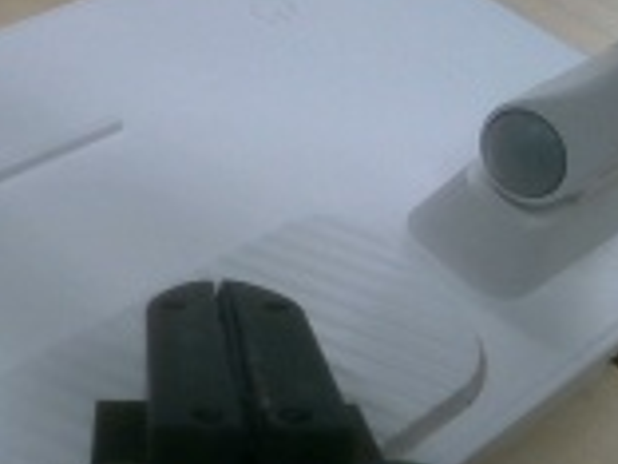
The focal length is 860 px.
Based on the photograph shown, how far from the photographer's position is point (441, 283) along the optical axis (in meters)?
0.138

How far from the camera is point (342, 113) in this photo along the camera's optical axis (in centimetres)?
17.3

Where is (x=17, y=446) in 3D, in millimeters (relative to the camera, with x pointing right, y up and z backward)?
(-33, -24, -92)

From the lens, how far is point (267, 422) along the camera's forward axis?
7.7cm

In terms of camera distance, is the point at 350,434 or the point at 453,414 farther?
the point at 453,414

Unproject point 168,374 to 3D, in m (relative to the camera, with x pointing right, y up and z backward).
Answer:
(-0.014, -0.014, -0.085)

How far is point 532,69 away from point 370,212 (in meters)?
0.063

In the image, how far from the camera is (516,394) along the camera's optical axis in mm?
125

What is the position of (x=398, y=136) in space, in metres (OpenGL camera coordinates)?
(0.016, 0.018, -0.170)

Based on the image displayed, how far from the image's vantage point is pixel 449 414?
114 mm

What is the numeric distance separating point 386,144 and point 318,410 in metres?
0.094

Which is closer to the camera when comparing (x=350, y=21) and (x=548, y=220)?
(x=548, y=220)

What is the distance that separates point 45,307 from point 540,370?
7.6cm

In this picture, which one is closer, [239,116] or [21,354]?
[21,354]

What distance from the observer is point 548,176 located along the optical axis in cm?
12.1

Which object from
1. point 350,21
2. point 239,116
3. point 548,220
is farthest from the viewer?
point 350,21

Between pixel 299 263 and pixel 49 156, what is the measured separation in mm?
52

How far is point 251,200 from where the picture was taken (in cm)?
14.9

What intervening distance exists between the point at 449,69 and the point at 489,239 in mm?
61

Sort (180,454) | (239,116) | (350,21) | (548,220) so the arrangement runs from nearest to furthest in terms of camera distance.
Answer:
(180,454), (548,220), (239,116), (350,21)

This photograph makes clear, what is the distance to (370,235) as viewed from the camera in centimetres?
14.4

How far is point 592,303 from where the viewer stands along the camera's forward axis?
0.149 m

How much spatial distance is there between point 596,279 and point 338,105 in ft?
0.186
